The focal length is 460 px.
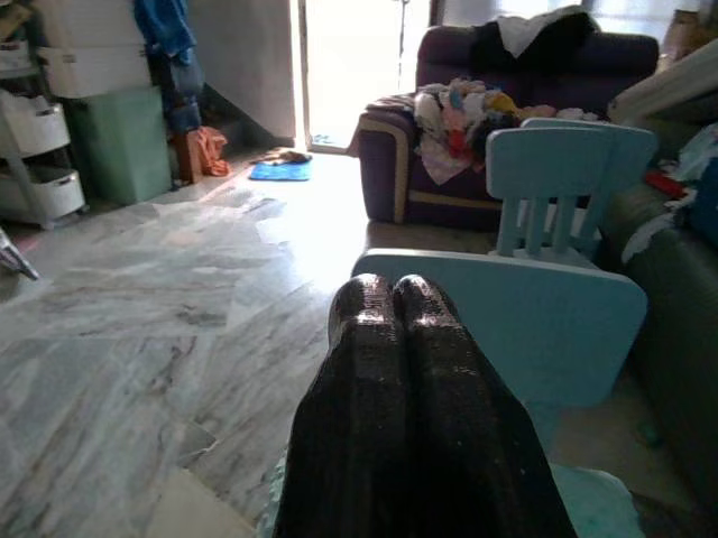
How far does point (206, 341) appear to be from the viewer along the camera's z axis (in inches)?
56.21

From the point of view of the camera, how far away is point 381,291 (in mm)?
88

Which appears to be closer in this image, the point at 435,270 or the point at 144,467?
the point at 435,270

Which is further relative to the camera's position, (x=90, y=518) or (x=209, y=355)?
(x=209, y=355)

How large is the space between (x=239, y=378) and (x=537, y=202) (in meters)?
0.998

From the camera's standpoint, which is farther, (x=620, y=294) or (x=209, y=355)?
(x=209, y=355)

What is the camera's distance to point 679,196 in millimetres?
1339

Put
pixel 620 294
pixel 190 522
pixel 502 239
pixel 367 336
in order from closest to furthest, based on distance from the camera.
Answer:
pixel 367 336 → pixel 620 294 → pixel 190 522 → pixel 502 239

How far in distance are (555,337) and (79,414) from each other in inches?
46.29

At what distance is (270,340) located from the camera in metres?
1.441

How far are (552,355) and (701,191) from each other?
853mm

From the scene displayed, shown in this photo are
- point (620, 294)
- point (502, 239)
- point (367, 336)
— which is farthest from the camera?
point (502, 239)

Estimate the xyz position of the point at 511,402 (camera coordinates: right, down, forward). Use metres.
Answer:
(0.021, 0.019, 0.065)

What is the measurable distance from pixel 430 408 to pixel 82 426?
52.90 inches

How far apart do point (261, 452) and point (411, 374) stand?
1.136 metres

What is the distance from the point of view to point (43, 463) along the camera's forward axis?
1.051m

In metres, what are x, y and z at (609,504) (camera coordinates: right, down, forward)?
(0.291, 0.277, 0.530)

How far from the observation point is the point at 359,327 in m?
0.075

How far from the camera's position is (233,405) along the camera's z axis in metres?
1.210

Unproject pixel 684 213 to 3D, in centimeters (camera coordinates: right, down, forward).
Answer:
(85.1, -14.7, 118.7)

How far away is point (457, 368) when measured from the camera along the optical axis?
65 millimetres

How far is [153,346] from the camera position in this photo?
1.395 meters

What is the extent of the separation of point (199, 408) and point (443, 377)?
1268 millimetres
